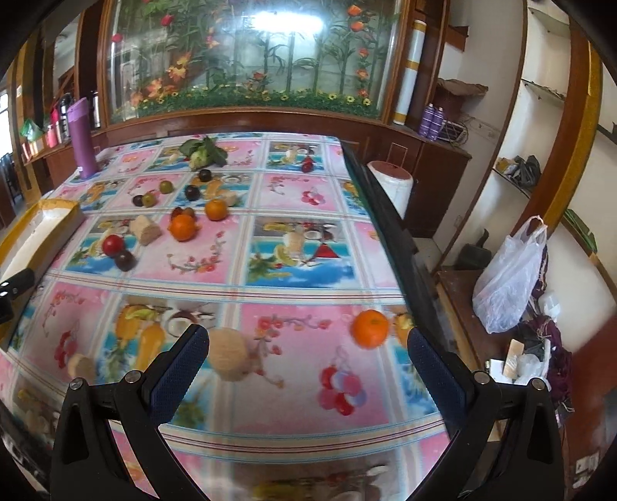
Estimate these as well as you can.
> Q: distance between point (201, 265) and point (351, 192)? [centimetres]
29
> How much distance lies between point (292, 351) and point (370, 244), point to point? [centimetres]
18
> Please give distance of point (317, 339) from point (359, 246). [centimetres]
15
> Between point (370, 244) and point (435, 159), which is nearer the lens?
point (370, 244)
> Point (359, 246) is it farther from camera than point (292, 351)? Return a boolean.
True
